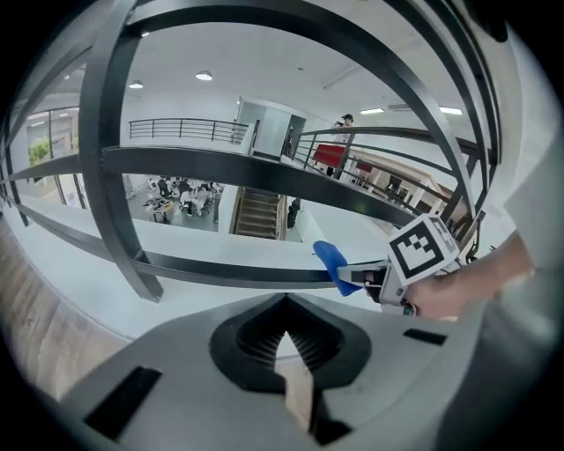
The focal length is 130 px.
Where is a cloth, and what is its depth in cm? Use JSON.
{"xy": [330, 263], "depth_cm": 27.3}
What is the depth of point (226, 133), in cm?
476.7
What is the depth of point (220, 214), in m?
2.20
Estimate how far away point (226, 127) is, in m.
4.53
